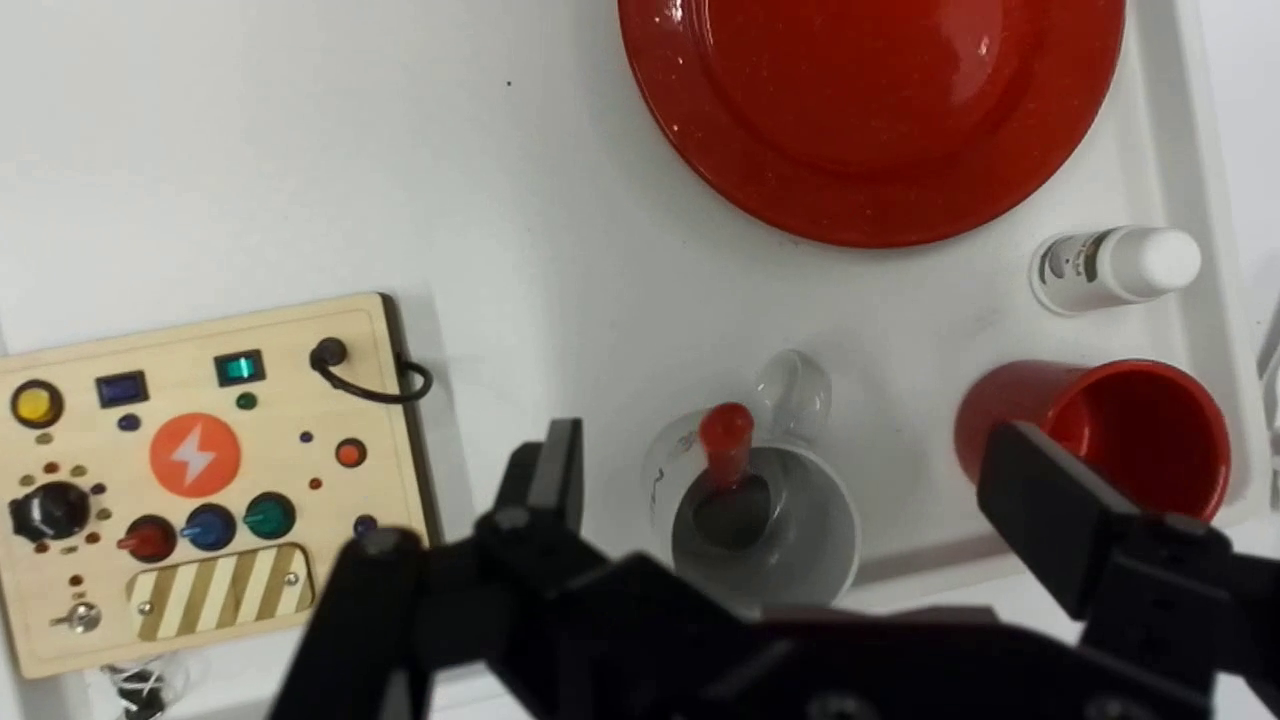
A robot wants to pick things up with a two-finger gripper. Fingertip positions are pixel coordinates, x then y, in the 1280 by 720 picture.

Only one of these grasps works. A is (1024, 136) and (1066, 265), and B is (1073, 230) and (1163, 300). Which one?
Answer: B

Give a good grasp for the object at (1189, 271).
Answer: [[1111, 205], [1117, 327]]

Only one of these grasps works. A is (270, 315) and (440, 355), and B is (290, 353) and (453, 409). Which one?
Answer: B

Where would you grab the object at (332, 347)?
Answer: [[354, 410], [379, 355]]

